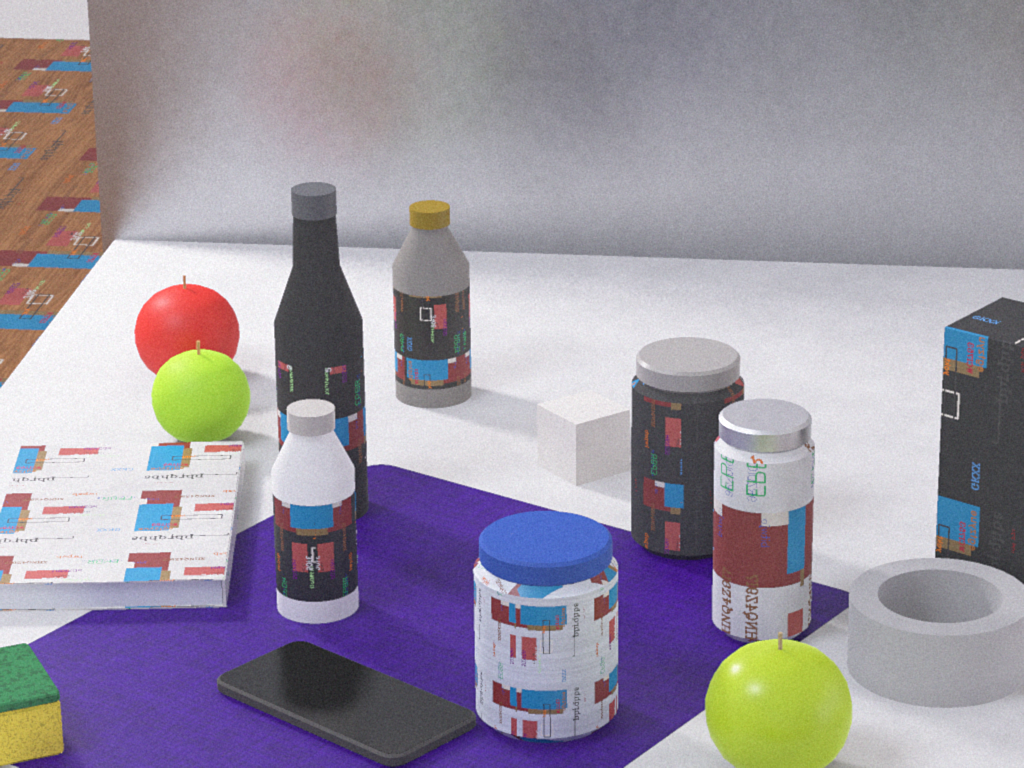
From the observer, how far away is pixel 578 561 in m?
1.819

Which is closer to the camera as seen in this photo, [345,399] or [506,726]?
[506,726]

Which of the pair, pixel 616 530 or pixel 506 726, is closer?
pixel 506 726

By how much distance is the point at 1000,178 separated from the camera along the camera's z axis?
2594 millimetres

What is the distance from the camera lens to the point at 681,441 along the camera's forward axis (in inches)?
80.97

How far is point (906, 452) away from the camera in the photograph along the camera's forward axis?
2261mm

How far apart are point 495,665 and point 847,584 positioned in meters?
0.311

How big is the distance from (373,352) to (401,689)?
1.941 feet

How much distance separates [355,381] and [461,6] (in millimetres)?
569

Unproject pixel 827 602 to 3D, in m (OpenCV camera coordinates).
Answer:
(0.202, 0.140, 2.032)

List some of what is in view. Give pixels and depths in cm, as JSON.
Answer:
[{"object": "jar", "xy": [678, 442], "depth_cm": 205.7}]

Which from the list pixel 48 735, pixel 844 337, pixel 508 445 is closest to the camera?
pixel 48 735

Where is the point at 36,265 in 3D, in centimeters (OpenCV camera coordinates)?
(-79.7, -19.9, 530.5)

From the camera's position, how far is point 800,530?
1.951 metres

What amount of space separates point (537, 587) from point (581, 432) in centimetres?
38.9

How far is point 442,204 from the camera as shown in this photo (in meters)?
2.326

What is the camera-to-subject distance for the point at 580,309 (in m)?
2.543

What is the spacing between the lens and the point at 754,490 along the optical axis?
6.342 feet
